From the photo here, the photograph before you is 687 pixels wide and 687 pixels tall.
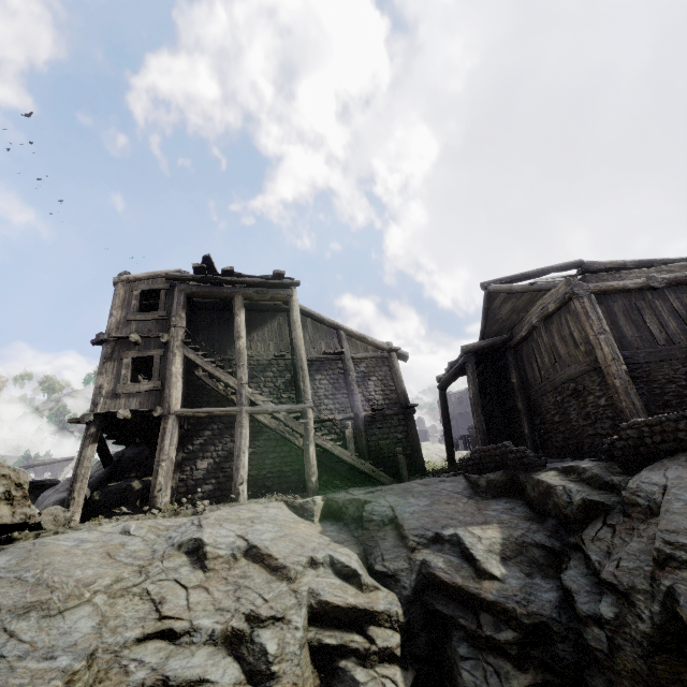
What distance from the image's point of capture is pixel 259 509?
361 inches

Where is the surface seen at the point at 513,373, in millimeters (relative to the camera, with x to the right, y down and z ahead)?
(7426, 1288, 14992)

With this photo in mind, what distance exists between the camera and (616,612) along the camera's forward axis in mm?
5211

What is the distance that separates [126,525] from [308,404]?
654cm

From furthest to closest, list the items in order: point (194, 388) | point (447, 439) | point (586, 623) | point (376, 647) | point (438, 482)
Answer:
point (447, 439)
point (194, 388)
point (438, 482)
point (376, 647)
point (586, 623)

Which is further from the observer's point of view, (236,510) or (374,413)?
(374,413)

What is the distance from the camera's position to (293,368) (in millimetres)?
15672

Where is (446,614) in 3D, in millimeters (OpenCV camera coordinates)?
(2139, 5656, 7168)

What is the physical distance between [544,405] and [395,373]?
635cm

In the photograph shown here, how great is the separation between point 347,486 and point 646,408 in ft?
30.7

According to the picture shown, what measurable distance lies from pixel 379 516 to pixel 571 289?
946 centimetres

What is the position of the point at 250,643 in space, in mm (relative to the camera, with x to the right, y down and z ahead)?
(-1545, 4992, 5715)

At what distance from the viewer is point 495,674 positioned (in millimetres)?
6133

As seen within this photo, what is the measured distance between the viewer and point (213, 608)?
604cm

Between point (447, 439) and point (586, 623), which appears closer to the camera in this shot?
point (586, 623)

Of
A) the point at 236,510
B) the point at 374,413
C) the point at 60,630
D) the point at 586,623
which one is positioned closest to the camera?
the point at 60,630

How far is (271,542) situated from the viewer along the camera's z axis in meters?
7.55

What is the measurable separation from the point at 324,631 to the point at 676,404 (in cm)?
1092

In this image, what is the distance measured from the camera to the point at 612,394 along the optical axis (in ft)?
32.4

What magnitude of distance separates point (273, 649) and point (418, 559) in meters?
3.61

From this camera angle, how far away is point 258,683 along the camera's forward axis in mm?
5441

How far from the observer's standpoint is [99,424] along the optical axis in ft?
36.2
